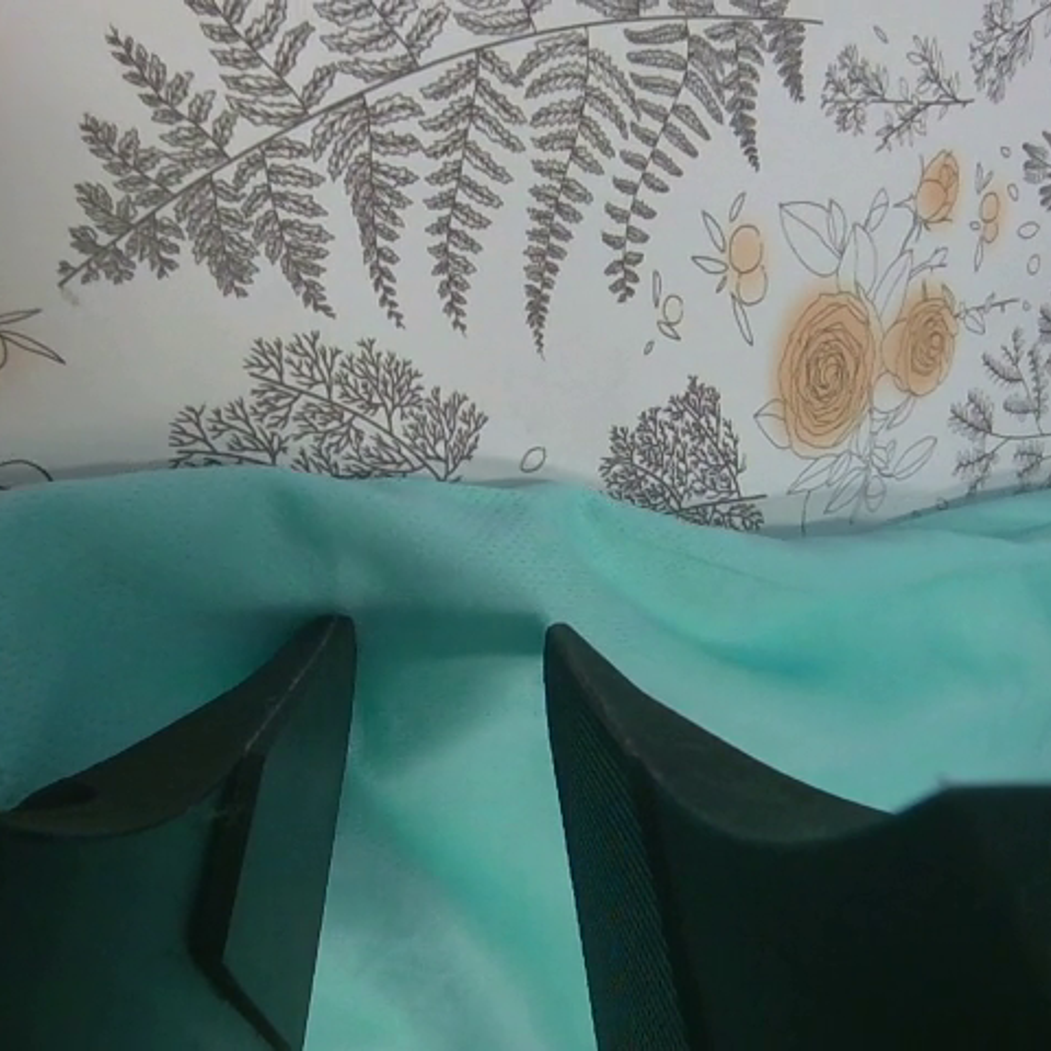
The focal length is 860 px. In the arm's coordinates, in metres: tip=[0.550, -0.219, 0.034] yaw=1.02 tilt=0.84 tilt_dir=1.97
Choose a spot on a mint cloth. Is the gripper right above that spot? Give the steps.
Mint cloth: at (16, 636)
Going straight down, the gripper lands at: (426, 629)
Gap right in the picture ≈ -0.065 m
Gap up in the picture ≈ 0.010 m
Picture right, in the arm's axes = (cos(yaw), sin(yaw)) = (cos(1.02), sin(1.02)) = (0.523, 0.852)
Picture up, in the arm's axes = (-sin(yaw), cos(yaw)) = (-0.852, 0.523)
Move = gap right * picture right + gap up * picture up = -0.065 * (0.523, 0.852) + 0.010 * (-0.852, 0.523) = (-0.043, -0.050) m
New position = tip + move = (0.550, -0.219) + (-0.043, -0.050) = (0.507, -0.269) m
Length of the move = sqrt((-0.043)^2 + (-0.050)^2) = 0.066 m
Lined up (within 0.02 m)? 0.066 >= 0.02, so no
